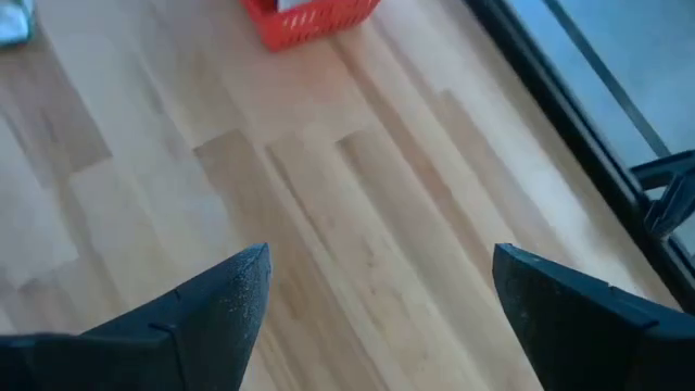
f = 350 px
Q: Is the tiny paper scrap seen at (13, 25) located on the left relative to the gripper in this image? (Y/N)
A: Y.
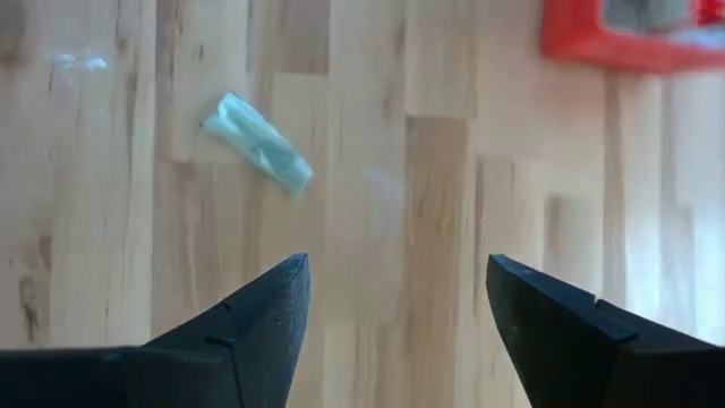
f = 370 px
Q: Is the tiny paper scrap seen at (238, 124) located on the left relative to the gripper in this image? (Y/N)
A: Y.
